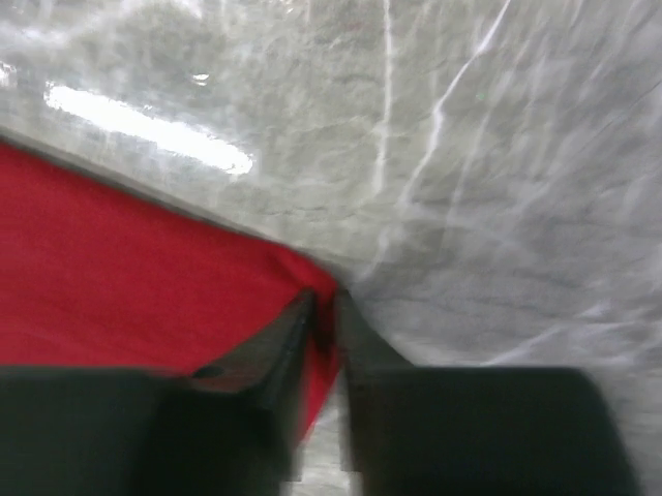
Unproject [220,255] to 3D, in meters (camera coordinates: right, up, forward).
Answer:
(-0.044, -0.004, 0.150)

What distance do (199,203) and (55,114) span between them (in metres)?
0.056

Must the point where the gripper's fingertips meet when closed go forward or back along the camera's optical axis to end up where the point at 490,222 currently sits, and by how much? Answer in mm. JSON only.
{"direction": "back", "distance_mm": 20}

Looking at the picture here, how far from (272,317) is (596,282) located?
11.5cm

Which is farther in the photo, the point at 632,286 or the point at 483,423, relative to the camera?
the point at 632,286

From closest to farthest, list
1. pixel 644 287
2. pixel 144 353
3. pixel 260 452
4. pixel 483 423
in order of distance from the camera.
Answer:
pixel 483 423 < pixel 260 452 < pixel 644 287 < pixel 144 353

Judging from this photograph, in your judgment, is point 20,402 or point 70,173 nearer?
point 20,402

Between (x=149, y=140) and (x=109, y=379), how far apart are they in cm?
12.0

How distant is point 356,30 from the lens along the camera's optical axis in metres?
0.110

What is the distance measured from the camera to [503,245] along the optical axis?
13.2 centimetres

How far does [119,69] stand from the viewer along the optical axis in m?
0.125

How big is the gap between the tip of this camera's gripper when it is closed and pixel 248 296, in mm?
31

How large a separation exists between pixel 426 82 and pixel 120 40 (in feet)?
0.302

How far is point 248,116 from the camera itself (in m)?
0.125

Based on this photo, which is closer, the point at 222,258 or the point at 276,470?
the point at 276,470

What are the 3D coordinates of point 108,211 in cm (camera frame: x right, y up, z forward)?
(-8.5, 1.3, 14.8)

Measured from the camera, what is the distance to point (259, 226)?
14.4 centimetres

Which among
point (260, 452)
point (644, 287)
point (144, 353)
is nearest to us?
point (260, 452)

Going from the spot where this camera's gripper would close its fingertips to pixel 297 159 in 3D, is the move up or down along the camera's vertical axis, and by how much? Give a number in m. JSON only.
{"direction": "up", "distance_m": 0.046}

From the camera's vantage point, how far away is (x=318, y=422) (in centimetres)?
18.7

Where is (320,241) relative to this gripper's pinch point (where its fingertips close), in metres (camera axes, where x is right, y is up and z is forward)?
(-0.001, 0.020, -0.007)

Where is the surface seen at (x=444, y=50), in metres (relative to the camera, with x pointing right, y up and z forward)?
(0.028, 0.052, 0.108)

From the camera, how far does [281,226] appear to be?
14.2 centimetres

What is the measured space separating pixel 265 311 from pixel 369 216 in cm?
5.8

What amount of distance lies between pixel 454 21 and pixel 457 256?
0.070 metres

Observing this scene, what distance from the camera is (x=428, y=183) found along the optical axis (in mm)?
126

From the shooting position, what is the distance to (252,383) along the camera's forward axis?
0.210 ft
